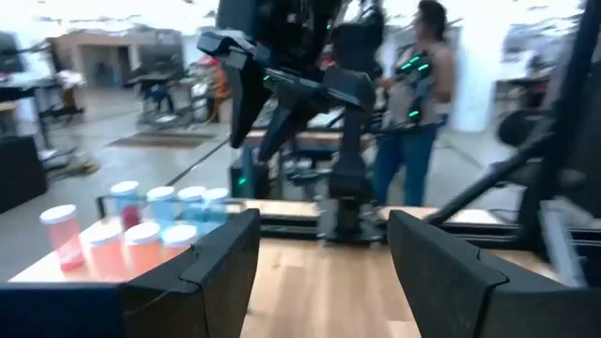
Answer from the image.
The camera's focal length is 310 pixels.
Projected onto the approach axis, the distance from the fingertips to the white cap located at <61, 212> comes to 17.2 cm.
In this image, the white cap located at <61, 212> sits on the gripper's left.
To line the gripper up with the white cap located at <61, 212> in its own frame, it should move 25.2 cm left and 8.7 cm down.
